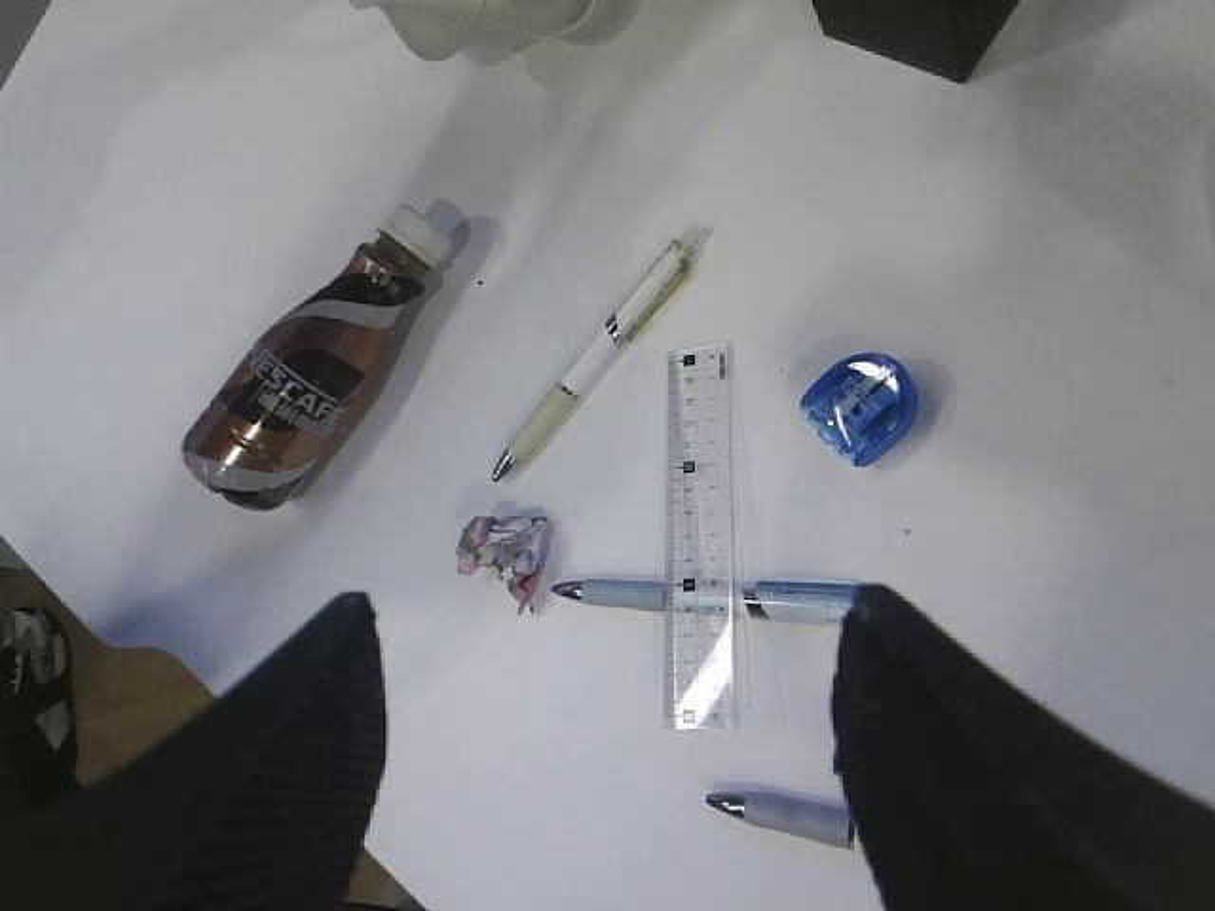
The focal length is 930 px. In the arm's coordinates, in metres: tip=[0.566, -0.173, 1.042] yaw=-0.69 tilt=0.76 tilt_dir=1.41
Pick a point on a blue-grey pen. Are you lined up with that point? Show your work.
Blue-grey pen: at (790, 602)
Where the gripper would land if it went straight down: (889, 615)
Offset right in the picture ≈ -0.035 m
Offset up in the picture ≈ 0.005 m
Picture right, in the arm's axes = (cos(yaw), sin(yaw)) = (cos(-0.69), sin(-0.69)) = (0.771, -0.637)
Picture up, in the arm's axes = (-sin(yaw), cos(yaw)) = (0.637, 0.771)
Move = offset right · picture right + offset up · picture up = -0.035 · (0.771, -0.637) + 0.005 · (0.637, 0.771) = (-0.024, 0.026) m
Target = tip + move = (0.566, -0.173) + (-0.024, 0.026) = (0.542, -0.147) m
Distance to move = √((-0.024)² + 0.026²) = 0.035 m
Lined up (within 0.02 m)? 0.035 ≥ 0.02, so no
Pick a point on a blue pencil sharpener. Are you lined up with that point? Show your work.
Blue pencil sharpener: at (859, 407)
Where the gripper would land if it went straight down: (889, 615)
Offset right in the picture ≈ -0.003 m
Offset up in the picture ≈ 0.078 m
Picture right, in the arm's axes = (cos(yaw), sin(yaw)) = (cos(-0.69), sin(-0.69)) = (0.771, -0.637)
Picture up, in the arm's axes = (-sin(yaw), cos(yaw)) = (0.637, 0.771)
Move = offset right · picture right + offset up · picture up = -0.003 · (0.771, -0.637) + 0.078 · (0.637, 0.771) = (0.047, 0.062) m
Target = tip + move = (0.566, -0.173) + (0.047, 0.062) = (0.613, -0.111) m
Distance to move = √(0.047² + 0.062²) = 0.078 m
Lined up (within 0.02 m)? 0.078 ≥ 0.02, so no
